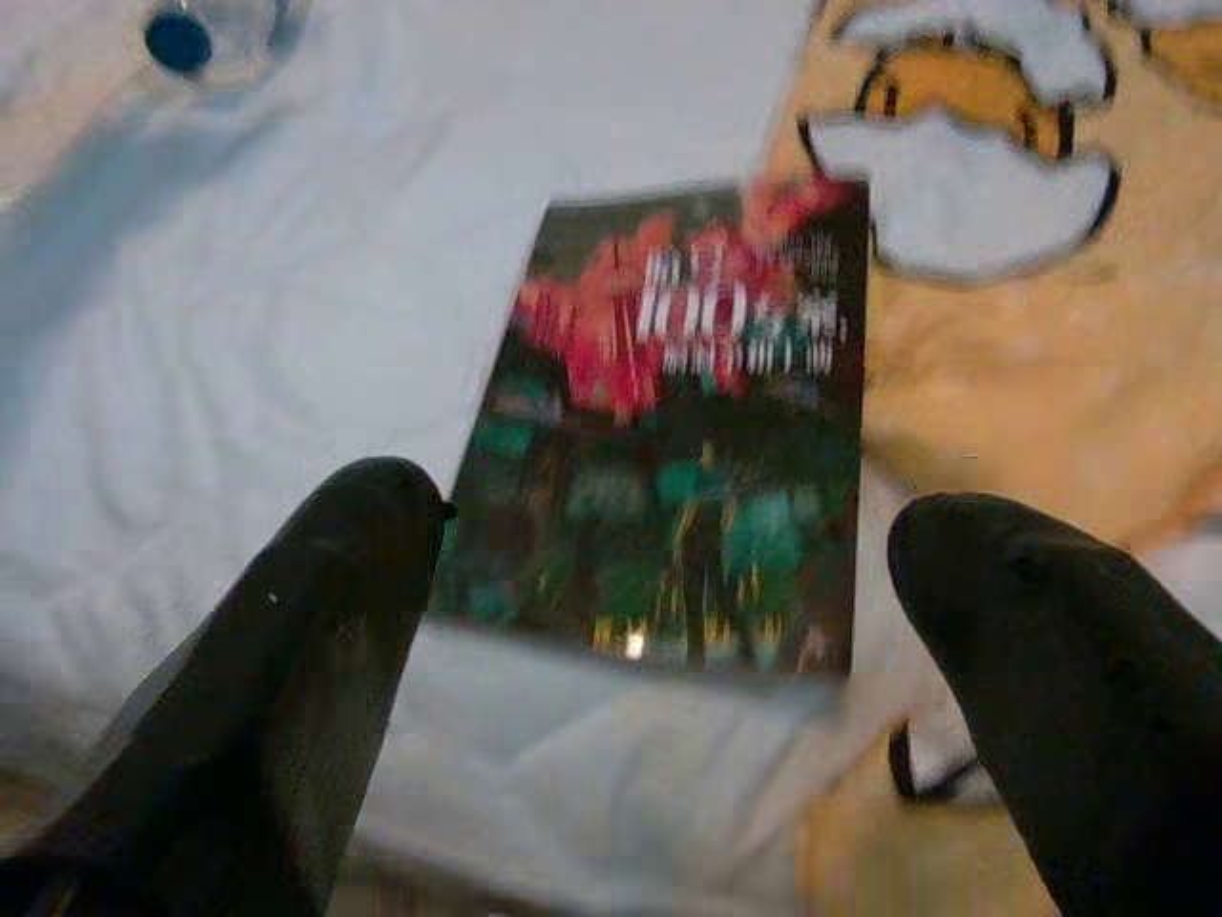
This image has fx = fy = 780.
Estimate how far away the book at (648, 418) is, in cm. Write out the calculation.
True size ≈ 14.0 cm
Edge pixels: (480, 411), (860, 428)
Size in pixels = √((860 - 480)² + (428 - 411)²) = 380 px
Distance = focal length · true size / size in pixels = 780 · 14.0 / 380 = 28.7 cm
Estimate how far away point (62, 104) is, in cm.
42.9
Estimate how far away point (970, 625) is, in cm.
8.6
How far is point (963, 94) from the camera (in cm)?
38.7
